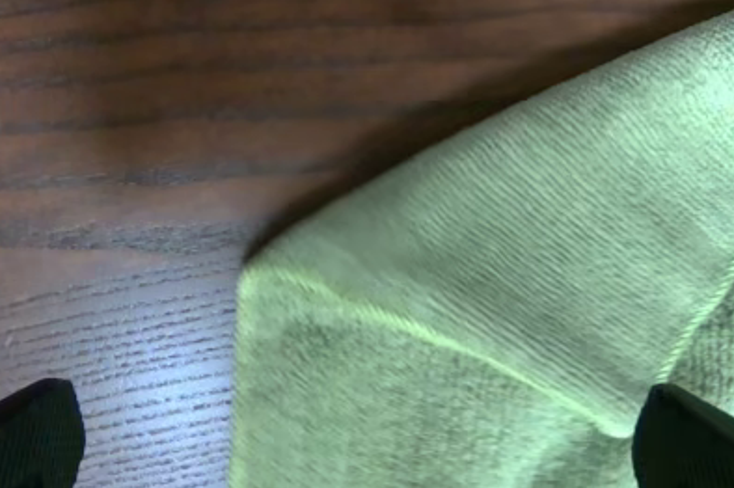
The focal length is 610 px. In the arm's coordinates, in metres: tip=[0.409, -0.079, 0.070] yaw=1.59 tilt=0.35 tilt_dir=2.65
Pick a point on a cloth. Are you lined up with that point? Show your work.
Cloth: pixel (673, 228)
Spot straight below the gripper: (302, 281)
Offset right in the picture: about 0.115 m
Offset up in the picture: about 0.011 m
Picture right, in the arm's axes = (cos(yaw), sin(yaw)) = (cos(1.59), sin(1.59)) = (-0.019, 1.000)
Picture up, in the arm's axes = (-sin(yaw), cos(yaw)) = (-1.000, -0.019)
Move = offset right * picture right + offset up * picture up = 0.115 * (-0.019, 1.000) + 0.011 * (-1.000, -0.019) = (-0.013, 0.115) m
Target = tip + move = (0.409, -0.079) + (-0.013, 0.115) = (0.396, 0.036) m
Length of the move = sqrt((-0.013)^2 + 0.115^2) = 0.116 m
Lined up (within 0.02 m)? 0.116 >= 0.02, so no
